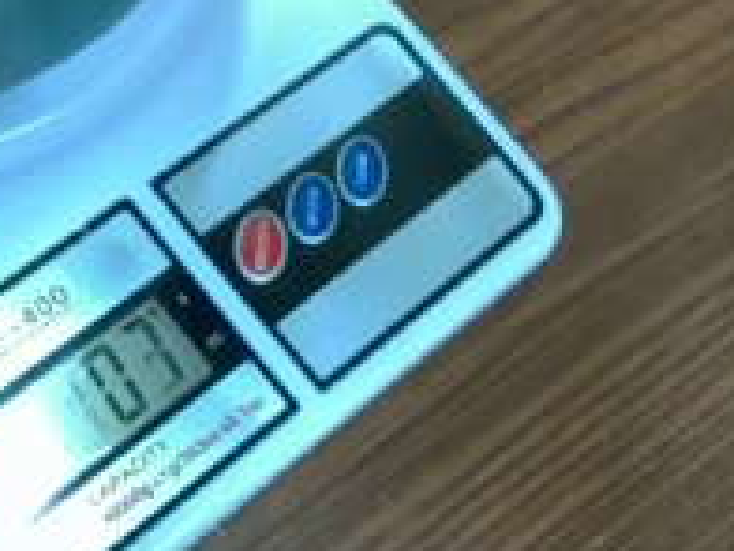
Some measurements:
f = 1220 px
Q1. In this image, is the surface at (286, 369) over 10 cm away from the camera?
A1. Yes.

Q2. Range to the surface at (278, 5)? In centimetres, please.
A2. 27.3 cm.

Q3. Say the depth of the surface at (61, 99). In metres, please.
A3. 0.233 m.

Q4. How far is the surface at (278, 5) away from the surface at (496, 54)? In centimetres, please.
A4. 6.1 cm.

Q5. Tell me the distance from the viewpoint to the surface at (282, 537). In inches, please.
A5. 9.6 in.

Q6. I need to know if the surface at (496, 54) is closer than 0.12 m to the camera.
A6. No.

